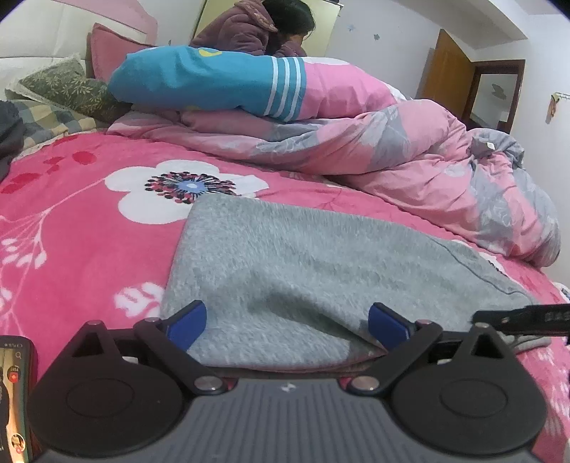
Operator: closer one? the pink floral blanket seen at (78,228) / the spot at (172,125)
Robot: I'd say the pink floral blanket seen at (78,228).
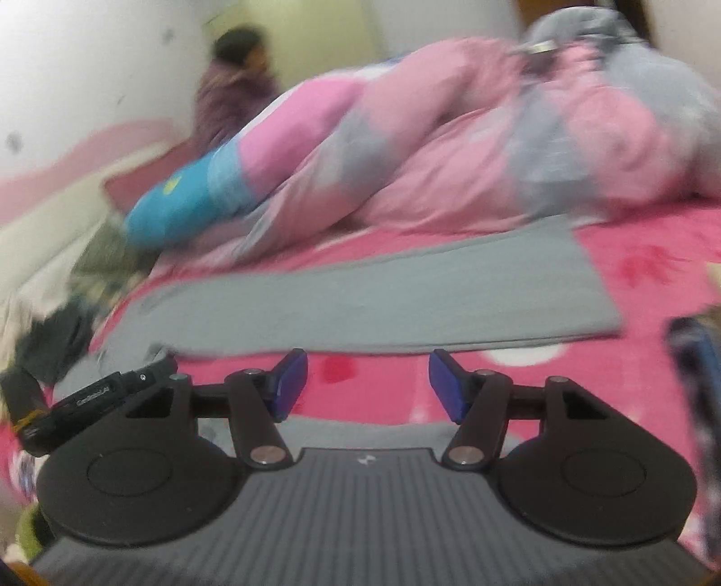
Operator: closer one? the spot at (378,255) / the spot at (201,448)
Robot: I'd say the spot at (201,448).
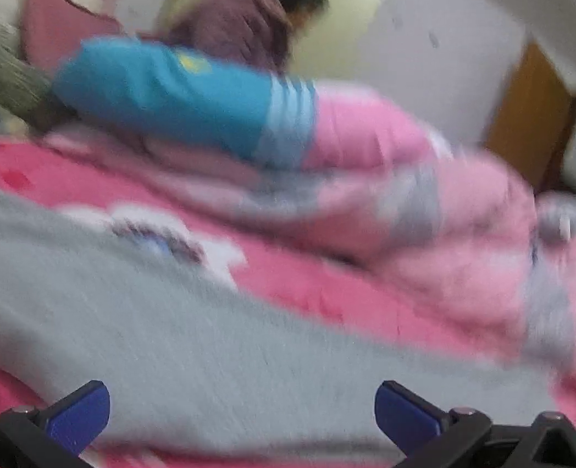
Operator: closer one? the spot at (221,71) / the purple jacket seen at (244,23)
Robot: I'd say the spot at (221,71).
